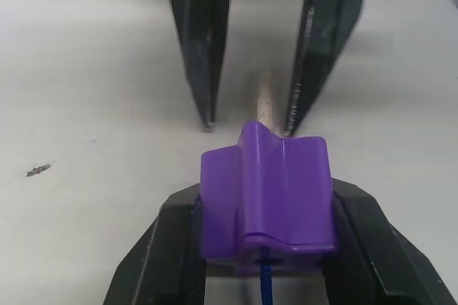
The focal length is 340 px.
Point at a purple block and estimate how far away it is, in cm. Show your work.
Position in the image: (266, 186)
Edge pixels: (265, 127), (269, 259)
Span in the image = √((269 - 265)² + (259 - 127)²) = 132 px
Actual span ≈ 3.1 cm
Depth = focal length × actual span / span in the image = 340 × 3.1 / 132 = 8.0 cm
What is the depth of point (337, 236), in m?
0.072
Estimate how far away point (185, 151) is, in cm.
11.1
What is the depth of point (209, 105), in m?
0.109
